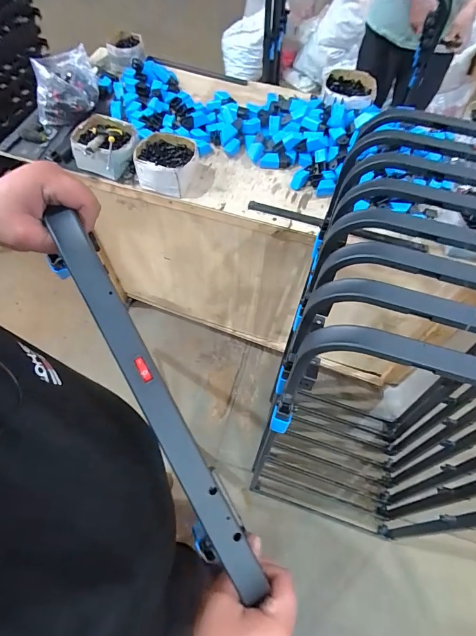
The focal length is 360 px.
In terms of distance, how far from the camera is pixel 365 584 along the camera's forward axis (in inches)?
44.70

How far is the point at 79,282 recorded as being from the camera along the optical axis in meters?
0.342

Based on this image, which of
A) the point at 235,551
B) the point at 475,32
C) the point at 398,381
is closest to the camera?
the point at 235,551

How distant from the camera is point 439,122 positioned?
0.605 metres

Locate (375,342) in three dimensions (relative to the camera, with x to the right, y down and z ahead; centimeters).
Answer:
(15.1, 2.6, 39.4)

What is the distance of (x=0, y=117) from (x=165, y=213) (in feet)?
4.856

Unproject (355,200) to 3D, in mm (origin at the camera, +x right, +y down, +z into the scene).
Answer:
(176, -176, 540)

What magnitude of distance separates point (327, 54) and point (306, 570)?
8.487ft

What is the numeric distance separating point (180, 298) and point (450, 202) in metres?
1.072

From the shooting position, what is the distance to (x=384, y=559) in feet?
3.798

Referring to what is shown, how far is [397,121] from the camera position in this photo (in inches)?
24.32

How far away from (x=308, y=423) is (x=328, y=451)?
4.63 inches

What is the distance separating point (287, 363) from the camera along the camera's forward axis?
57.8cm

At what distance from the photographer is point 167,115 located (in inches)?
43.04

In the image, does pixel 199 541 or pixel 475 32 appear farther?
pixel 475 32

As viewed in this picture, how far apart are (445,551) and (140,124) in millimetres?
1665

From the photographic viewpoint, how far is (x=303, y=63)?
7.637ft

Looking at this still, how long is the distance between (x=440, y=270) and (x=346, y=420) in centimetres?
102.7

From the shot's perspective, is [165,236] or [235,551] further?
[165,236]

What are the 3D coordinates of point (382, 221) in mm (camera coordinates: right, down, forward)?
(195, -131, 486)

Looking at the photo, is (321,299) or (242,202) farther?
(242,202)

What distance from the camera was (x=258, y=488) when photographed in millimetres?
1236

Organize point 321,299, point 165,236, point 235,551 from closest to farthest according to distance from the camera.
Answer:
point 235,551, point 321,299, point 165,236
